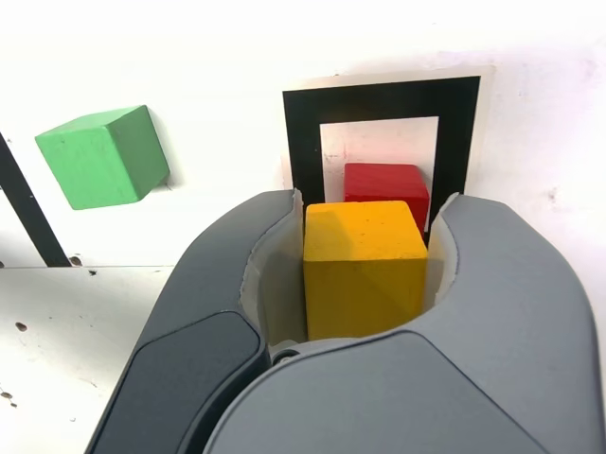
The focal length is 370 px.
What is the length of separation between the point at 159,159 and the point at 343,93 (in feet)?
0.353

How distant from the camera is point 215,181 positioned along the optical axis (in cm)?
22.0

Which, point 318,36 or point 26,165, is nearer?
point 318,36

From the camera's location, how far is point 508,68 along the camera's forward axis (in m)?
0.175

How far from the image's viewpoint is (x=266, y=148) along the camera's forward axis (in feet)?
0.677

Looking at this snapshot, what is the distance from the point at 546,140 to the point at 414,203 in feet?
0.281

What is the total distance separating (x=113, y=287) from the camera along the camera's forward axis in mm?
273

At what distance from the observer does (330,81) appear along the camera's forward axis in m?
0.186

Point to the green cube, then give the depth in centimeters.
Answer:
(102, 155), 17.4 centimeters

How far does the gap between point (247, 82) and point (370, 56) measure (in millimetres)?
63

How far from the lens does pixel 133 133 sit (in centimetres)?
18.6

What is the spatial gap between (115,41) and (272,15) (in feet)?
0.265

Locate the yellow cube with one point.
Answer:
[364,265]

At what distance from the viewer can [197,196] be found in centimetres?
22.6

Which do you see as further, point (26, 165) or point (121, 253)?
point (121, 253)

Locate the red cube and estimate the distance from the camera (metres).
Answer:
[383,183], 0.183 metres

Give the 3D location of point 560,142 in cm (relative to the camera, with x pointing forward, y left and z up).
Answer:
(19.0, -13.5, 4.4)

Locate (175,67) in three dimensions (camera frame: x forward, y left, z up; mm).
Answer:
(188, 64, 82)

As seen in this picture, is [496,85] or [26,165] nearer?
[496,85]

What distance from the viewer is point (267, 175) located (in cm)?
21.5
